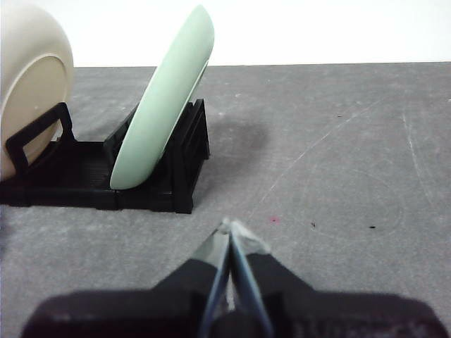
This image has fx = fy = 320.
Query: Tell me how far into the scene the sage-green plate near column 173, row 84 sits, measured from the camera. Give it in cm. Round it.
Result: Somewhere near 24 cm.
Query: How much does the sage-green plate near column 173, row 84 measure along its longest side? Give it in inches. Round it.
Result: That's around 7 in.
